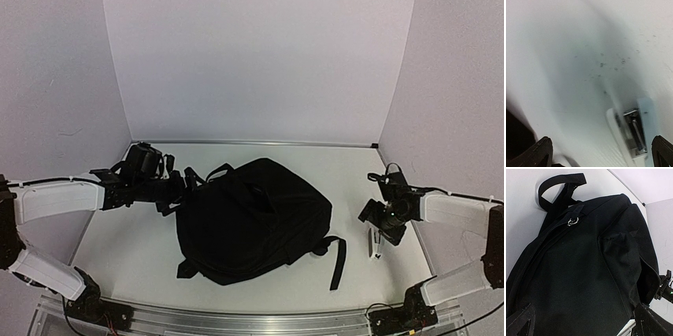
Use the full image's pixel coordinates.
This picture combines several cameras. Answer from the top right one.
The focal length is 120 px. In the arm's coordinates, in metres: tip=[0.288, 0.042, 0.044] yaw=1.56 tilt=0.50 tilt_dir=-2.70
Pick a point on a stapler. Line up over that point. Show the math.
Stapler: at (633, 131)
Going straight down, the gripper lands at: (614, 125)
Gap right in the picture ≈ 0.024 m
Gap up in the picture ≈ 0.002 m
Picture right, in the arm's axes = (cos(yaw), sin(yaw)) = (cos(1.56), sin(1.56)) = (0.011, 1.000)
Picture up, in the arm's axes = (-sin(yaw), cos(yaw)) = (-1.000, 0.011)
Move = gap right × picture right + gap up × picture up = 0.024 × (0.011, 1.000) + 0.002 × (-1.000, 0.011) = (-0.002, 0.024) m
New position = tip + move = (0.288, 0.042) + (-0.002, 0.024) = (0.286, 0.066) m
Distance to move = √((-0.002)² + 0.024²) = 0.024 m
Lined up to begin with (within 0.02 m)? 0.024 ≥ 0.02, so no
